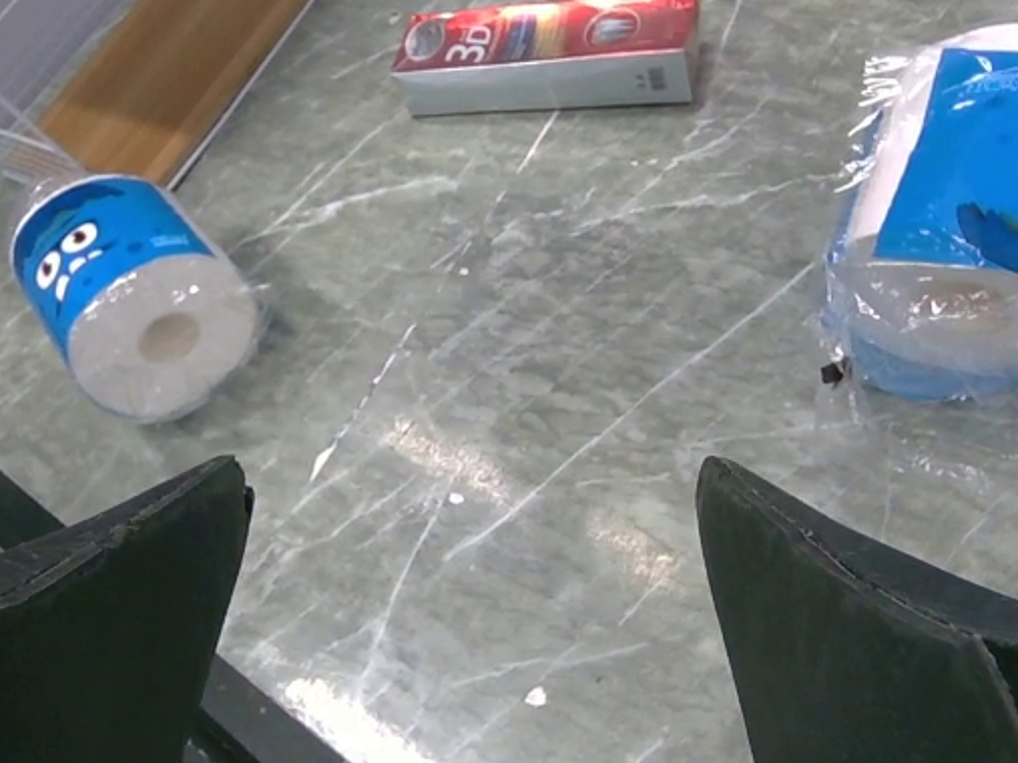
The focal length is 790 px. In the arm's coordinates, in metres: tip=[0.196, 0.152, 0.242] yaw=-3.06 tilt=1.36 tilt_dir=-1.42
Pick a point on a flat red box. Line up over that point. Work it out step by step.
Flat red box: at (545, 49)
Spot straight below the gripper: (660, 655)
Offset right in the image: about -0.033 m
Offset up in the image: about 0.353 m
Image right, in the arm's axes = (cos(yaw), sin(yaw)) = (cos(-3.06), sin(-3.06)) = (-0.997, -0.082)
Image up, in the arm's axes = (-sin(yaw), cos(yaw)) = (0.082, -0.997)
Move = offset right * image right + offset up * image up = -0.033 * (-0.997, -0.082) + 0.353 * (0.082, -0.997) = (0.062, -0.349) m
New position = tip + move = (0.196, 0.152) + (0.062, -0.349) = (0.258, -0.197) m
Distance to move = sqrt(0.062^2 + (-0.349)^2) = 0.354 m
Lined up already (within 0.02 m)? 0.354 >= 0.02, so no
